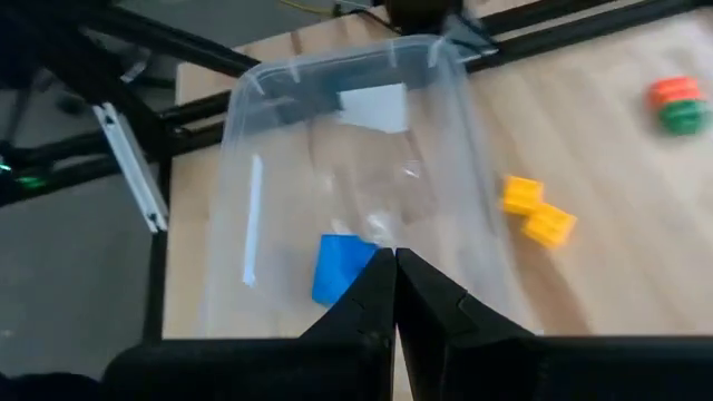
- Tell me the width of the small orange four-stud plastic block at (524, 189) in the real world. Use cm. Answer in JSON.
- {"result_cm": 3.4}
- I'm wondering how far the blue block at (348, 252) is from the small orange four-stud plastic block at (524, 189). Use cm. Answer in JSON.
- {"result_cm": 18.0}
